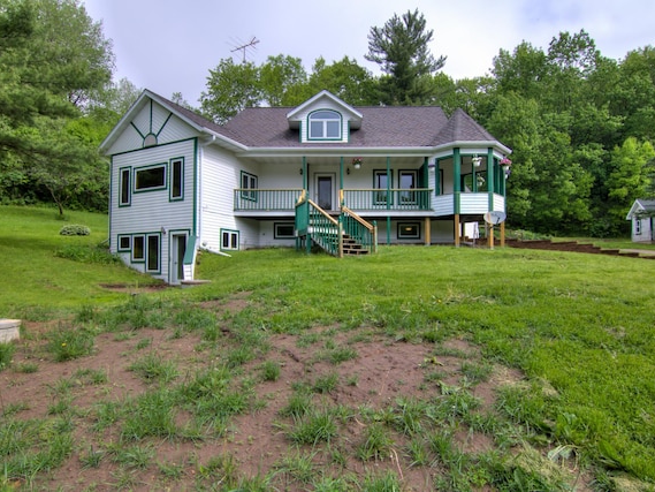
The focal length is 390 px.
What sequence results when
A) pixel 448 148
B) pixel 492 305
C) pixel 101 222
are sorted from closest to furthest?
pixel 492 305 < pixel 448 148 < pixel 101 222

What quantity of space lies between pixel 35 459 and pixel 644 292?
23.8 feet

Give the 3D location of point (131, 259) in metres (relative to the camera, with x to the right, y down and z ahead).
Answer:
(-7.64, 0.54, 15.26)

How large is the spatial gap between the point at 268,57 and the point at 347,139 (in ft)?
73.7

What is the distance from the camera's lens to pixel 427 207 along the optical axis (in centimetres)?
1593

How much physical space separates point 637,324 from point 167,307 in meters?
6.14

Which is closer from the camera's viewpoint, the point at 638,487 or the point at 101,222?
the point at 638,487

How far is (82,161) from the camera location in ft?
44.3

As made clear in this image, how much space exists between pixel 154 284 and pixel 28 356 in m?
9.28

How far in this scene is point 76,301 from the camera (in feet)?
27.3

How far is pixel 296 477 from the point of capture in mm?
2356

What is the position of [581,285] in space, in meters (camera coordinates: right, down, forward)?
(3.96, 0.61, 6.05)

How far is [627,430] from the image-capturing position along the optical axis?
8.65 feet

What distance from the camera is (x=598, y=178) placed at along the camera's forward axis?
3053 centimetres

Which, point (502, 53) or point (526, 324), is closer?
point (526, 324)

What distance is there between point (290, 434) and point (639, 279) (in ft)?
23.1

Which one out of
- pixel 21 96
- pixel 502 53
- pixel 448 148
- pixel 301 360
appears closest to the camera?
pixel 301 360

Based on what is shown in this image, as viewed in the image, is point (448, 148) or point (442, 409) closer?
point (442, 409)

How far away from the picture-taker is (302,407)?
2948 millimetres

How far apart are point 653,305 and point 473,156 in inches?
451

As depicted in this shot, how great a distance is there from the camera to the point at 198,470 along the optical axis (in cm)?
241

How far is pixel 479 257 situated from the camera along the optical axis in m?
10.4

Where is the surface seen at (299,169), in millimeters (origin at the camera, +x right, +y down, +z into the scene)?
(-1261, -3464, 17787)
